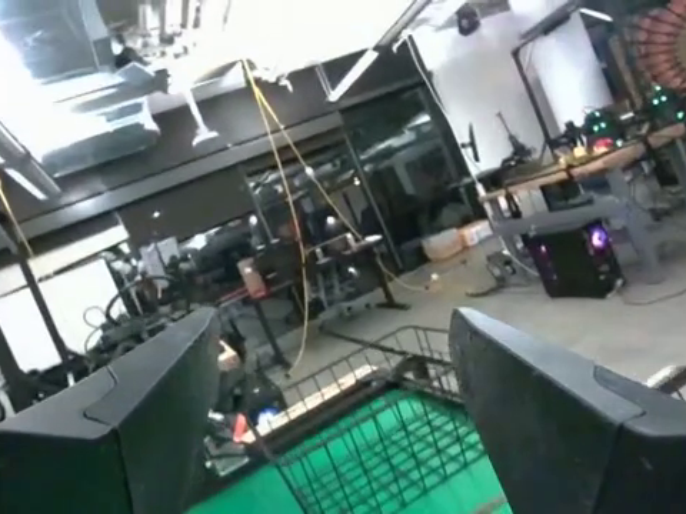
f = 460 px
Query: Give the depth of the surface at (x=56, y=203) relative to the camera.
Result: 361.3 cm.
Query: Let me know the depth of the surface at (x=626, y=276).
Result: 310.7 cm.
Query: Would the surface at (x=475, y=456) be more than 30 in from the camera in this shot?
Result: No.
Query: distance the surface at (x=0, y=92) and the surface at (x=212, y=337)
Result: 342.6 cm.
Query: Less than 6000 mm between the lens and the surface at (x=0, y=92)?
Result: Yes.
